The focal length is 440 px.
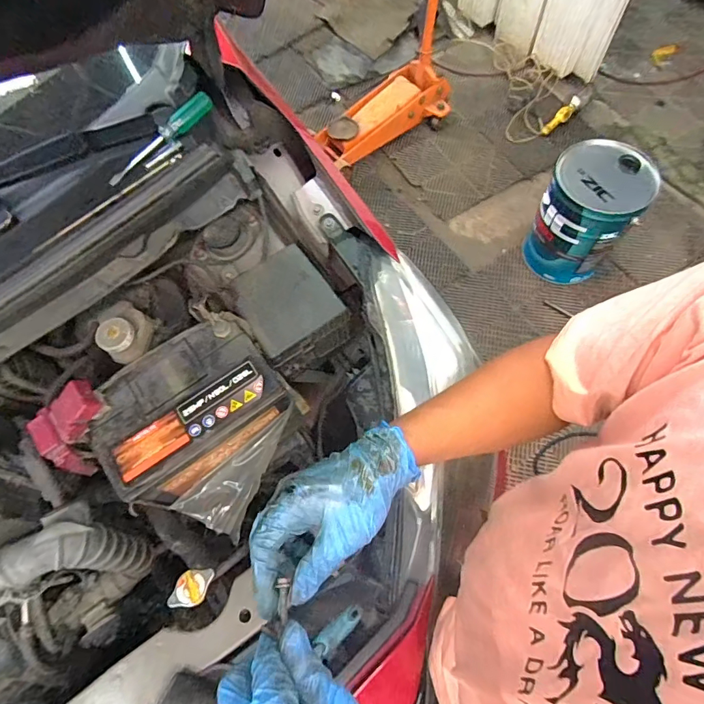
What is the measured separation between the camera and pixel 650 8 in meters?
1.91

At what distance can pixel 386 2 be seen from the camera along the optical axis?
232.7cm

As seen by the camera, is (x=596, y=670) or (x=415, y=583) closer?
(x=596, y=670)

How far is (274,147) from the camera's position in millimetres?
746

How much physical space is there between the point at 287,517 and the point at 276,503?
0.01 m

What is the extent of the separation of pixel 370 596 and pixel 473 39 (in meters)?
2.28

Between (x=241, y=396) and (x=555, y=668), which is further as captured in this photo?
(x=241, y=396)

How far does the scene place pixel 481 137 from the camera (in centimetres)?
186.3

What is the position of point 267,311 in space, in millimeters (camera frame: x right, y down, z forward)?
(-129, -61, 677)

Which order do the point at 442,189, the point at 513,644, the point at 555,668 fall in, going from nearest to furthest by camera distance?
the point at 555,668
the point at 513,644
the point at 442,189

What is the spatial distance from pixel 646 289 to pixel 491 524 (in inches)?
11.14

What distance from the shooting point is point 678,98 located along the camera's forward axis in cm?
178.8

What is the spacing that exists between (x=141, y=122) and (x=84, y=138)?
79 millimetres

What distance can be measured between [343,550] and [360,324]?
1.396ft

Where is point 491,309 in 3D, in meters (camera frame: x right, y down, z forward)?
(0.497, -0.150, 1.570)

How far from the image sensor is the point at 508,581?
0.36 meters

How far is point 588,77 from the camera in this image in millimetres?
1916

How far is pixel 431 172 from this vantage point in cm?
182.8

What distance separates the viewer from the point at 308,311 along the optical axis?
67.8 cm

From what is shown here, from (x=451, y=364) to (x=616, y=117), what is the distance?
1.77 metres

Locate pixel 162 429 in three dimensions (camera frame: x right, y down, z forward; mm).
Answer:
(-262, 108, 611)

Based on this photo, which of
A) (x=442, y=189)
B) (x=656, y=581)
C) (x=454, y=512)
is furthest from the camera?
(x=442, y=189)

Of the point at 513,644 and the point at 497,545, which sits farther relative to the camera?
the point at 497,545
